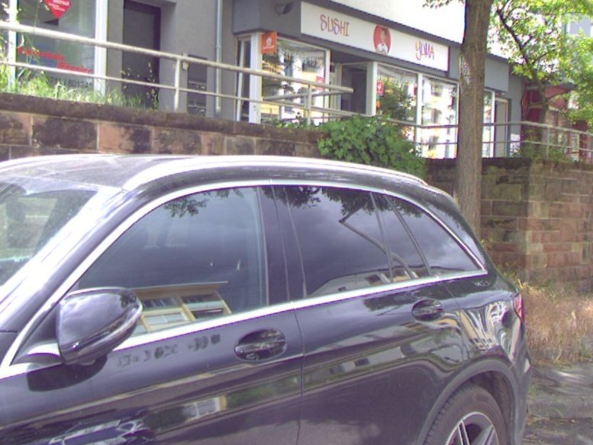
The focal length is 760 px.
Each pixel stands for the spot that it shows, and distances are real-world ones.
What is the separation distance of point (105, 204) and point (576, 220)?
9635mm

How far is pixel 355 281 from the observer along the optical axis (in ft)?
11.4

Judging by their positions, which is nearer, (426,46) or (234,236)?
(234,236)

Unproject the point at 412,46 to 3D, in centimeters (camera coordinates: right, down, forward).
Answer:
(217, -327, 1508)

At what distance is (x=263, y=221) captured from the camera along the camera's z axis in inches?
109

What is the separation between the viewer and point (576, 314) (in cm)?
723

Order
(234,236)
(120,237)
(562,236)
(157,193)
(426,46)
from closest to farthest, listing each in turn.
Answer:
(120,237) < (157,193) < (234,236) < (562,236) < (426,46)

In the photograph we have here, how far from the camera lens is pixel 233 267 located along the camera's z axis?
411 centimetres

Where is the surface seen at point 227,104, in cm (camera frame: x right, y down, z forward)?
(-113, -179, 1192)

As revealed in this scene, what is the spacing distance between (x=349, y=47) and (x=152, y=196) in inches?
463

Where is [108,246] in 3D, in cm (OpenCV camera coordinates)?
(-54, 7, 210)

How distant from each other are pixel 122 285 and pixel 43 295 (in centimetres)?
46

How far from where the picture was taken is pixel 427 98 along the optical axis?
667 inches

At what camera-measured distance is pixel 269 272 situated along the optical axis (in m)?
3.87

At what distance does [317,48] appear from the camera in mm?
13589

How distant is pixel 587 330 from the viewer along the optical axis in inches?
286

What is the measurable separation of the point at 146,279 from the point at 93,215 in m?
1.71

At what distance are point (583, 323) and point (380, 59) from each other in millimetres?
8269

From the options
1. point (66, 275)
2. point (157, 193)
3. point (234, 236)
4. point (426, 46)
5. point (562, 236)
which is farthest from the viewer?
point (426, 46)

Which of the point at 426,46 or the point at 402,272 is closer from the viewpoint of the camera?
the point at 402,272

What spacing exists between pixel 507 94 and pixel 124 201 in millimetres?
18814

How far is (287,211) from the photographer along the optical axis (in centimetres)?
283
